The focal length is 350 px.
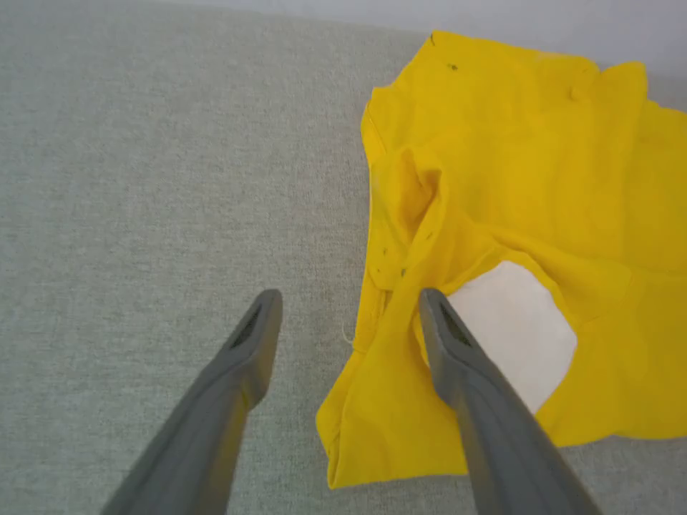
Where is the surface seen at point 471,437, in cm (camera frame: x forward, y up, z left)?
(6.7, -3.5, -2.5)

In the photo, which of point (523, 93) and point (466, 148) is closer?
point (466, 148)

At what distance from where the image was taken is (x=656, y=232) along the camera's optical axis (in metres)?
0.20

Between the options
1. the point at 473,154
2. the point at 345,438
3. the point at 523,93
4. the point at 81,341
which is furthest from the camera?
the point at 523,93

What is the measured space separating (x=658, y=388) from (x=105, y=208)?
28.5 centimetres

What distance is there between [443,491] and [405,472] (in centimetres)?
2.8

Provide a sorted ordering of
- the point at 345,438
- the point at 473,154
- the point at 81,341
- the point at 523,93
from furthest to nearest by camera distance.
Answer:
the point at 523,93 > the point at 473,154 > the point at 81,341 > the point at 345,438

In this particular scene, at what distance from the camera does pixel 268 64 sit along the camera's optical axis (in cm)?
24.2

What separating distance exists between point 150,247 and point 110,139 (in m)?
0.07

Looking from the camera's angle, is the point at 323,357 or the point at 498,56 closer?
the point at 323,357

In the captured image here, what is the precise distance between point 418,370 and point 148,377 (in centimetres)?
11.1

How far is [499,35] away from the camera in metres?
0.41

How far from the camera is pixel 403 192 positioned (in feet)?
0.51

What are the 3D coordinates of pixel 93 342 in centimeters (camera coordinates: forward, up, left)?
(15.5, -3.6, 10.6)

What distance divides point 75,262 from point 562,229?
0.25 metres

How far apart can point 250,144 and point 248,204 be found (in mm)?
42

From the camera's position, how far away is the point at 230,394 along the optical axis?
73 millimetres

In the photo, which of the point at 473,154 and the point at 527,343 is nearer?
the point at 527,343

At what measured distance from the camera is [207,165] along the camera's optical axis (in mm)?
196

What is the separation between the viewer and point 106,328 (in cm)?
15.8

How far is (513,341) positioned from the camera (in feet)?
0.48

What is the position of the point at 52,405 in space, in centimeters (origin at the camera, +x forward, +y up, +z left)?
(14.5, -5.9, 11.6)

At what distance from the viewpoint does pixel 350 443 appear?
0.13 m
